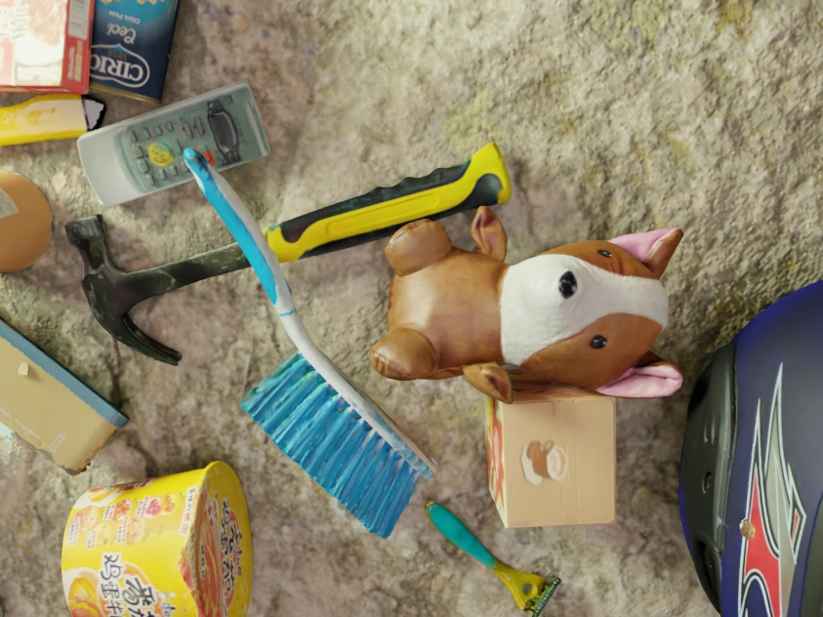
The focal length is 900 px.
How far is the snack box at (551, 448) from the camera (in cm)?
65.2
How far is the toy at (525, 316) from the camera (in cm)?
60.3
